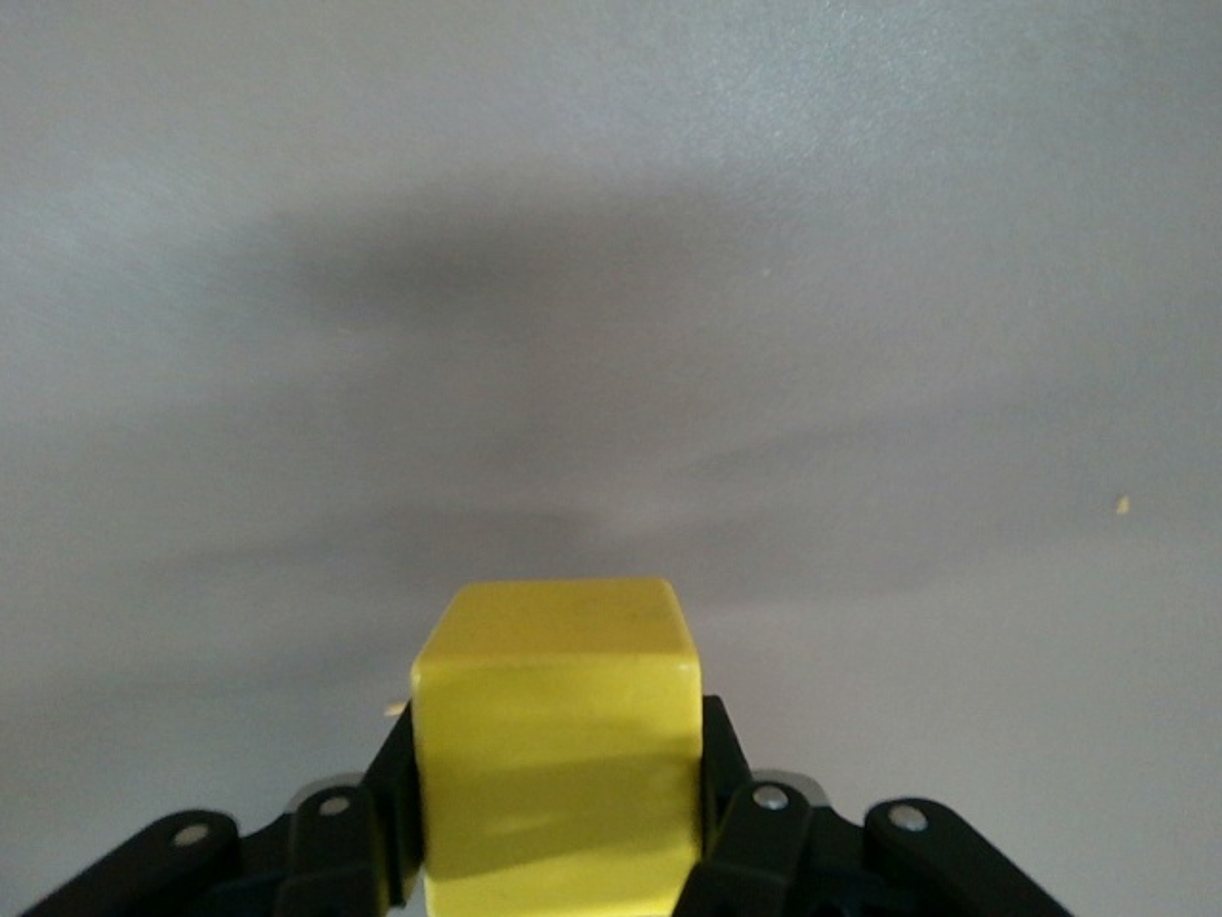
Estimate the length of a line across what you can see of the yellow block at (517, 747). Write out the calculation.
Physical span: about 4.9 cm
Edge pixels: (417, 747), (699, 747)
Span in the image = 699 - 417 = 282 px
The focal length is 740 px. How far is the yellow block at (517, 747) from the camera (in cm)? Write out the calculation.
Distance from the camera = focal length * physical span / span in the image = 740 * 4.9 / 282 = 12.9 cm
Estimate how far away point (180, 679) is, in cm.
25.6
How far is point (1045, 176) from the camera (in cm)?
18.2
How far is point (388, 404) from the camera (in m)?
0.214
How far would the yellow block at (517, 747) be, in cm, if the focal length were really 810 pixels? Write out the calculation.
Distance from the camera = focal length * physical span / span in the image = 810 * 4.9 / 282 = 14.1 cm
